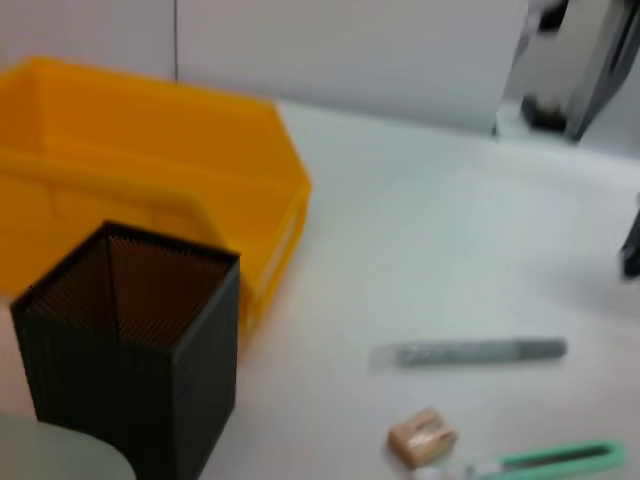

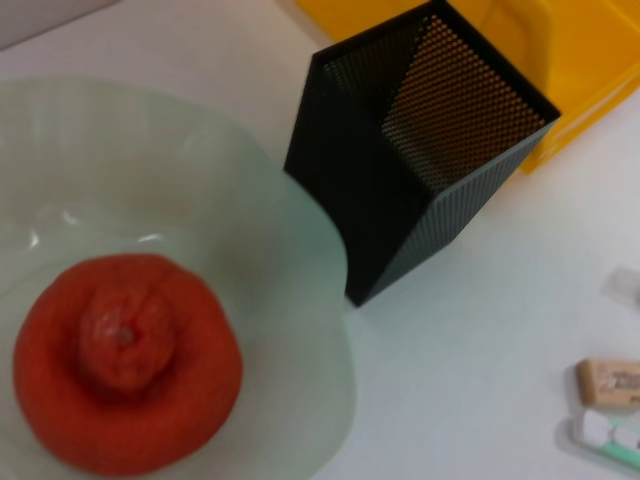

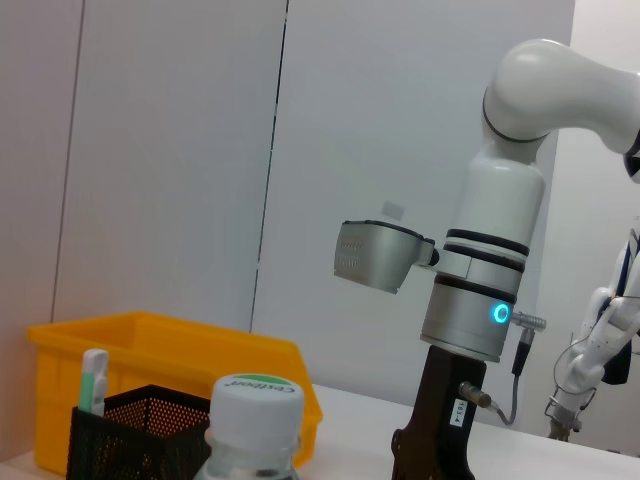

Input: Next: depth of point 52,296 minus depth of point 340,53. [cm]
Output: around -33.8 centimetres
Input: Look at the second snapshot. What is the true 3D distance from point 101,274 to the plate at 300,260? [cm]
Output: around 8.0 centimetres
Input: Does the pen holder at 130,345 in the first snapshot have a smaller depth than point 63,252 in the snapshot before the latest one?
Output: yep
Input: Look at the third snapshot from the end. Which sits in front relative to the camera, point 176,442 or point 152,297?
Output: point 176,442
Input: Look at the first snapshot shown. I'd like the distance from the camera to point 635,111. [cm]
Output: around 184.6 centimetres
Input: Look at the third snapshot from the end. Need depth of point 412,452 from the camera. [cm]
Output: around 32.3 centimetres
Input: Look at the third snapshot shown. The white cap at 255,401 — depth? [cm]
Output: around 19.8 centimetres
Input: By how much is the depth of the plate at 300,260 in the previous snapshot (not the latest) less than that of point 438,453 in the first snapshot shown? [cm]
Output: 7.1 centimetres
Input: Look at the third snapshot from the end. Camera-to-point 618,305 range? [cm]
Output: around 46.7 centimetres
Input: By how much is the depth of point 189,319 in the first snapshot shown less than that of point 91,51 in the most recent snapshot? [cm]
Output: 25.1 centimetres
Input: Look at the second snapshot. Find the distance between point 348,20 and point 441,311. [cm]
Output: around 17.6 centimetres
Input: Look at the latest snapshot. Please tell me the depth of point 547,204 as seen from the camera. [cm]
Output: around 80.9 centimetres
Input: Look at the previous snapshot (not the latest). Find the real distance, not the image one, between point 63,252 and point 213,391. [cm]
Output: around 10.8 centimetres
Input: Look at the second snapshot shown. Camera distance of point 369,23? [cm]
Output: around 34.1 centimetres
